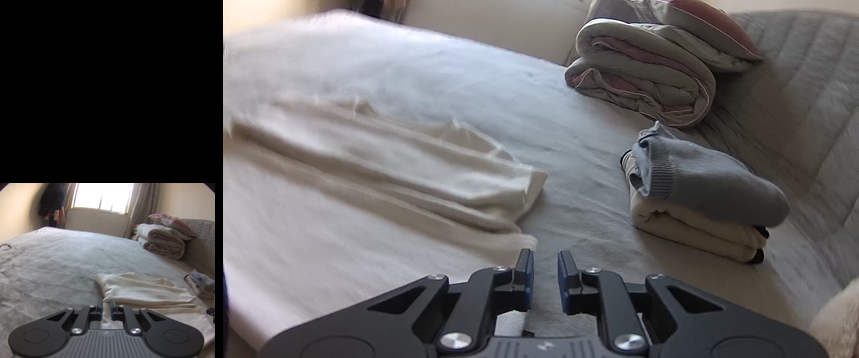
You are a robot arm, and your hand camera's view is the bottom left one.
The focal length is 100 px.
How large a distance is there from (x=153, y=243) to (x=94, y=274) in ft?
2.73

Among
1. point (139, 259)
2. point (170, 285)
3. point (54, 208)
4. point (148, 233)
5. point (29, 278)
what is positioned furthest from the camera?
point (54, 208)

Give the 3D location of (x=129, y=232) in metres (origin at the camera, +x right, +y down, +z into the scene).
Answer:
(0.532, -1.037, 2.071)

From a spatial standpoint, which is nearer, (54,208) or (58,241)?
(58,241)

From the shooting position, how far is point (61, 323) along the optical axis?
64mm

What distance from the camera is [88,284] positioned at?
0.28 meters

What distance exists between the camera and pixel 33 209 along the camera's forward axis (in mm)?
1288

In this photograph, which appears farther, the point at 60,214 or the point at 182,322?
the point at 60,214

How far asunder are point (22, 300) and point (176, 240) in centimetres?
124.3

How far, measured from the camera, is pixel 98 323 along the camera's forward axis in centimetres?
17.1

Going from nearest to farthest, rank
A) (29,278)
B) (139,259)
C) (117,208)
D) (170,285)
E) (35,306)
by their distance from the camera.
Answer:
(35,306) < (29,278) < (170,285) < (139,259) < (117,208)

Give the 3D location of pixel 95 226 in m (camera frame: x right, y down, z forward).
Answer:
(-0.256, -1.222, 2.161)

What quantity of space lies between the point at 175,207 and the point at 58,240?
1946mm

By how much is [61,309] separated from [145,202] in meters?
2.59

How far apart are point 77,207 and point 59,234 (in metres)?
1.73

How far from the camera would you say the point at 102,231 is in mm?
2218

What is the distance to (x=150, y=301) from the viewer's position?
0.23 meters

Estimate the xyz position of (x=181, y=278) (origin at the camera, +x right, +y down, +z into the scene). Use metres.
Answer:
(0.440, 0.003, 0.472)

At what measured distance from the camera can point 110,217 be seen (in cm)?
207.0

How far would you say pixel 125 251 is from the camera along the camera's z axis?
695 mm

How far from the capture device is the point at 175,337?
0.145ft

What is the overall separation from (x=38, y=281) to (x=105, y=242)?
677mm

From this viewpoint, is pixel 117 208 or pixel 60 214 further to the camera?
pixel 117 208
